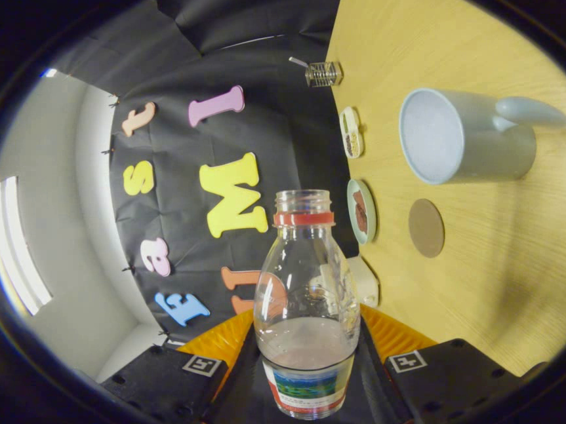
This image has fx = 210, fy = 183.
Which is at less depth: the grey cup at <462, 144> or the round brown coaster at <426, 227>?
the grey cup
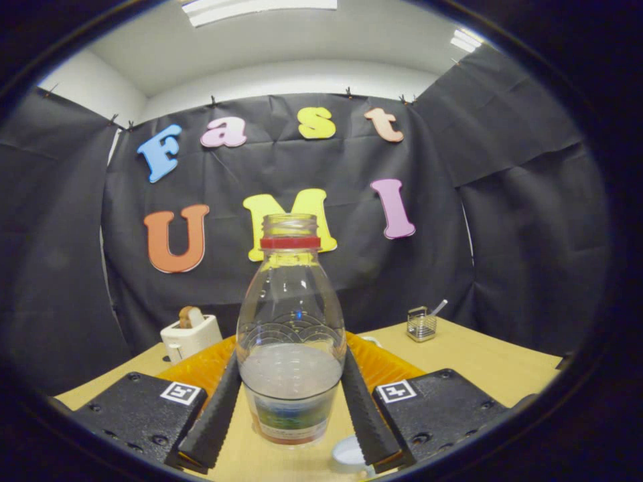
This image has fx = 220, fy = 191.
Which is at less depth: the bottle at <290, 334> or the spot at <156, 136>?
the bottle at <290, 334>
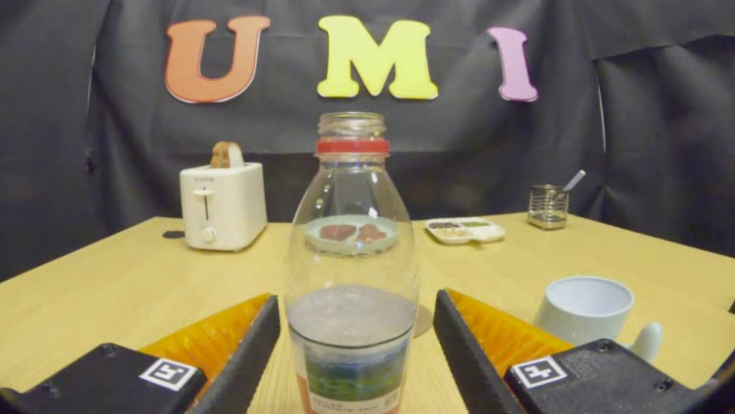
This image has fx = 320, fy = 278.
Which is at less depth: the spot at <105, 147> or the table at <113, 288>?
the table at <113, 288>
